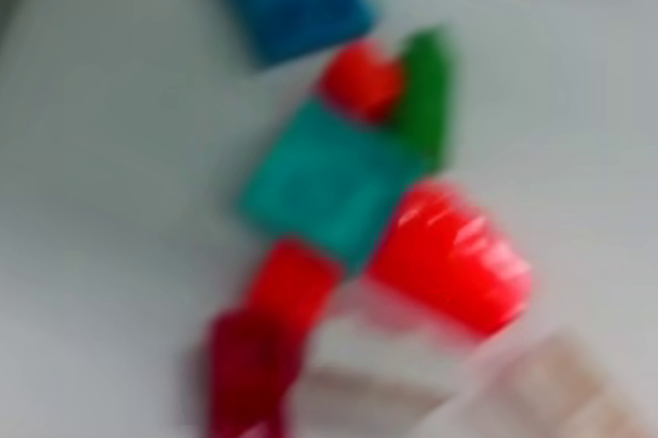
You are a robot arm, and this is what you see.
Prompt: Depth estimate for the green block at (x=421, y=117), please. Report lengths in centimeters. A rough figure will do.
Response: It's about 25 cm away.

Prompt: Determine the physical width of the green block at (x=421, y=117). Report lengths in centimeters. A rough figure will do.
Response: Probably around 1 cm.

